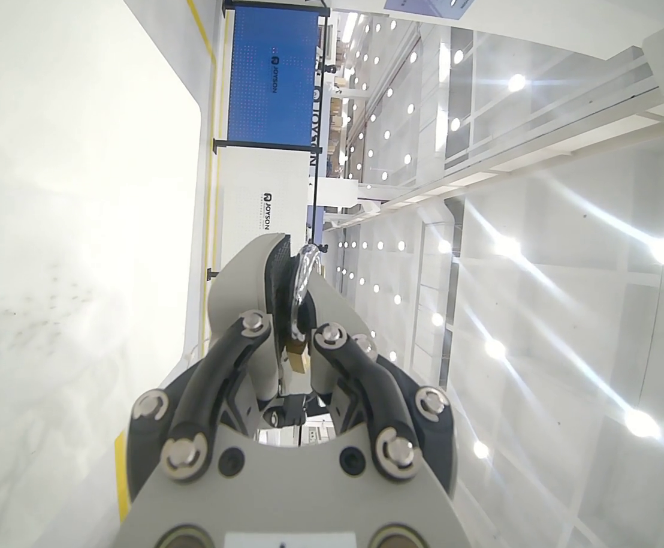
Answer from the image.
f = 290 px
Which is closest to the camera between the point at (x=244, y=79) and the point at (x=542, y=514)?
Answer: The point at (x=244, y=79)
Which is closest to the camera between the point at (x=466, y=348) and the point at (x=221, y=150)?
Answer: The point at (x=221, y=150)
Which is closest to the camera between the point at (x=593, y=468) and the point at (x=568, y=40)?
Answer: The point at (x=568, y=40)
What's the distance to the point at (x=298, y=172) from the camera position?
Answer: Approximately 304 cm
